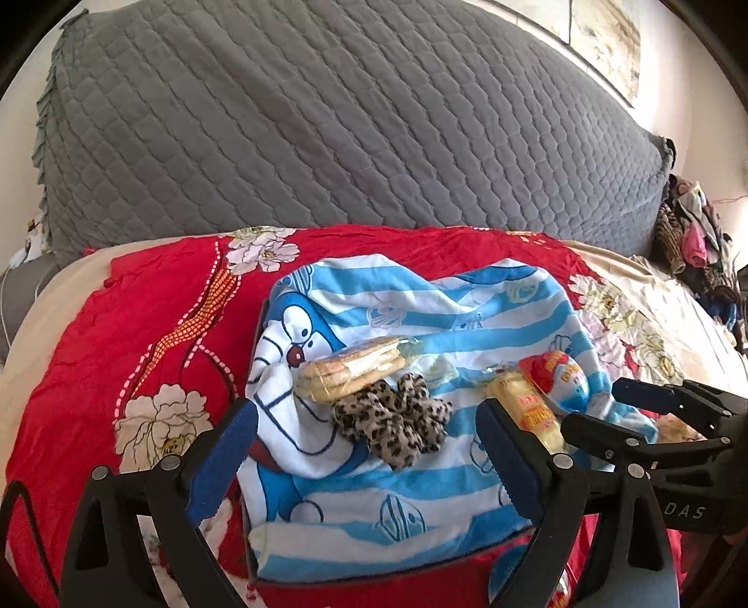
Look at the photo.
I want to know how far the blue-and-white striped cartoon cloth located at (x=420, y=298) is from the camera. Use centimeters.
24.7 centimeters
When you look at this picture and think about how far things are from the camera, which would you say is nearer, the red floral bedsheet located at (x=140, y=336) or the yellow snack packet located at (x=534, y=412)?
the yellow snack packet
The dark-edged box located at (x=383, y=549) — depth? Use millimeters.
99 millimeters
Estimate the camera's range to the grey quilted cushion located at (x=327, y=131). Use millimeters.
394 millimeters
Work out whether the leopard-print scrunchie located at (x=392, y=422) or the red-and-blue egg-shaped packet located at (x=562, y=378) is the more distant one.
the red-and-blue egg-shaped packet
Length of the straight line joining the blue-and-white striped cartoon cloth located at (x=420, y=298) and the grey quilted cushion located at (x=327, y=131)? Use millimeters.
343 millimeters
